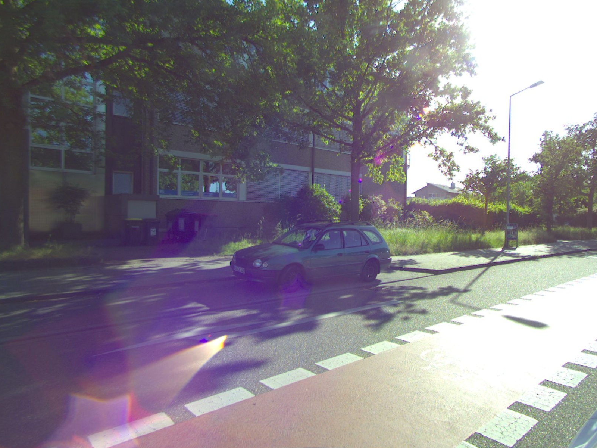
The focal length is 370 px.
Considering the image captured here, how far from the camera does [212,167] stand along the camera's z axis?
83.2 feet

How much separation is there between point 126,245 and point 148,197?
6.95ft

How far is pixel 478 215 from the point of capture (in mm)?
27223

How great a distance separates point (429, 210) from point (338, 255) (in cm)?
2332

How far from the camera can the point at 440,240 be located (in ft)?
55.6

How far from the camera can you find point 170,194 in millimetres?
19744

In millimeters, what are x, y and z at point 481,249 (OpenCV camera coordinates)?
(8625, 1140, 17085)

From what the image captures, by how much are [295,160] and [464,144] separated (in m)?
11.3

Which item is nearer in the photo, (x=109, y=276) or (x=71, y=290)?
(x=71, y=290)

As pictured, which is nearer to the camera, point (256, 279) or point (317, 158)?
point (256, 279)

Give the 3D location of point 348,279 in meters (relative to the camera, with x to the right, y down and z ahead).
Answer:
(1.26, 1.34, 9.26)

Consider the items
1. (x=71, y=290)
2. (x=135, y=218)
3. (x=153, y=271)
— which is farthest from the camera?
(x=135, y=218)

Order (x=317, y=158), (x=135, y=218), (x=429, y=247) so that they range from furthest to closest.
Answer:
1. (x=317, y=158)
2. (x=429, y=247)
3. (x=135, y=218)

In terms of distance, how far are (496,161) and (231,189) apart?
55.2 ft

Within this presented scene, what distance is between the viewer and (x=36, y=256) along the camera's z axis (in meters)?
9.18

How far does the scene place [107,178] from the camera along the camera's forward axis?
717 inches

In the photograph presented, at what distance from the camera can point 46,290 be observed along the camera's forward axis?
6971 millimetres

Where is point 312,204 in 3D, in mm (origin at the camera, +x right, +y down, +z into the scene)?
(704, -934, 18500)

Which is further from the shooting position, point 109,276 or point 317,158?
point 317,158

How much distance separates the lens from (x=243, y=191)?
2224cm

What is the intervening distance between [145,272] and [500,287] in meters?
8.24

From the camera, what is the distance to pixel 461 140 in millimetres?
15982

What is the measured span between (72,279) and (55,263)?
1633mm
